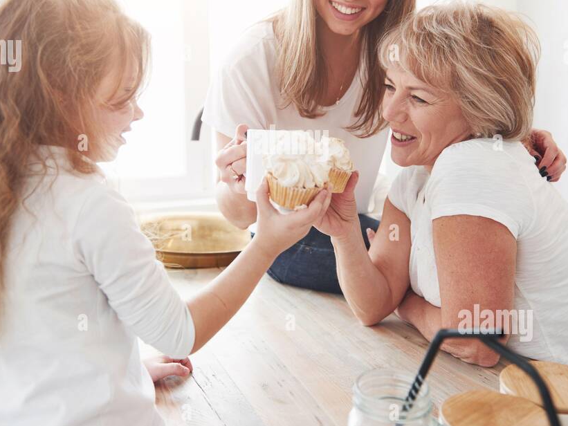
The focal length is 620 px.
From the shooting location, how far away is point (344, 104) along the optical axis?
1.83 m

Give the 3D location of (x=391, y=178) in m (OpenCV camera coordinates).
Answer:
(0.50, -0.16, 2.88)

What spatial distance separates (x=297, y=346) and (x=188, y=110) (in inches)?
76.6

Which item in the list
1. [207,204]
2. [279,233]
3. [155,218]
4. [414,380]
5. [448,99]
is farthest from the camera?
[207,204]

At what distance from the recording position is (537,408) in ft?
2.37

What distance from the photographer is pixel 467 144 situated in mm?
1183

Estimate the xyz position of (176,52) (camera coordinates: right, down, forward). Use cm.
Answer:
(-51, -77, 291)

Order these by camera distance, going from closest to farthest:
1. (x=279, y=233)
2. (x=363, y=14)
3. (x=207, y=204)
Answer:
(x=279, y=233) < (x=363, y=14) < (x=207, y=204)

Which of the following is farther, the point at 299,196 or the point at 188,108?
the point at 188,108

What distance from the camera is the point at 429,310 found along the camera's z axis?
1.27m

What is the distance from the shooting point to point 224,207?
170 centimetres

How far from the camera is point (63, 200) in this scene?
836 millimetres

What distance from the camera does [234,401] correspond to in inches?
40.4

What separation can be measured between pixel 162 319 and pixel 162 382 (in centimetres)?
29

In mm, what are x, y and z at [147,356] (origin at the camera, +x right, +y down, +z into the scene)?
(-267, 280, 1235)

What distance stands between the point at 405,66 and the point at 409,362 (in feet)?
1.98

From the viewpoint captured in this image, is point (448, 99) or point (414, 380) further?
point (448, 99)

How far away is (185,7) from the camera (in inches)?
113

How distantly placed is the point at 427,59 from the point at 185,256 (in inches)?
39.6

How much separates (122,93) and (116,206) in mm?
233

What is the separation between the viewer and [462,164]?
3.72 ft

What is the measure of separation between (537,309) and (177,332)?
673 mm

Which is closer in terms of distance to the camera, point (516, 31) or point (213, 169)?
point (516, 31)
